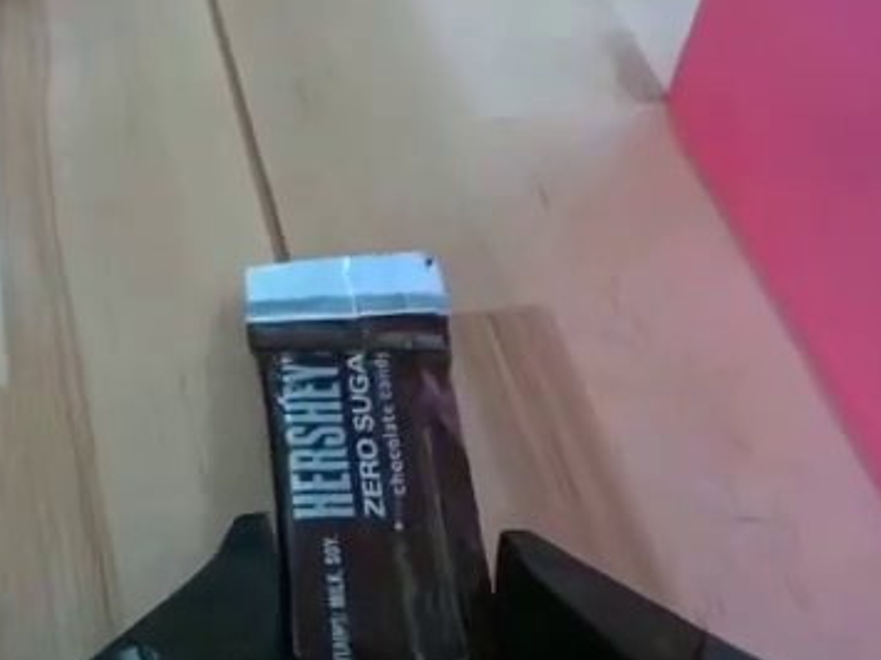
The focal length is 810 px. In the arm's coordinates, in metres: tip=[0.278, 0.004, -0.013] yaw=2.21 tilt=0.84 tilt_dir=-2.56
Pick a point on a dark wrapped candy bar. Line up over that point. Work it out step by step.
Dark wrapped candy bar: pixel (371, 534)
Spot straight below the gripper: (404, 573)
Offset right in the image ≈ -0.005 m
Offset up in the image ≈ 0.003 m
Image right, in the arm's axes = (cos(yaw), sin(yaw)) = (cos(2.21), sin(2.21)) = (-0.597, 0.803)
Image up, in the arm's axes = (-sin(yaw), cos(yaw)) = (-0.803, -0.597)
Move = offset right × image right + offset up × image up = -0.005 × (-0.597, 0.803) + 0.003 × (-0.803, -0.597) = (0.001, -0.006) m
Goal = tip + move = (0.278, 0.004) + (0.001, -0.006) = (0.279, -0.002) m
Length of the move = √(0.001² + (-0.006)²) = 0.006 m
Already lined up (within 0.02 m)? 0.006 < 0.02, so yes
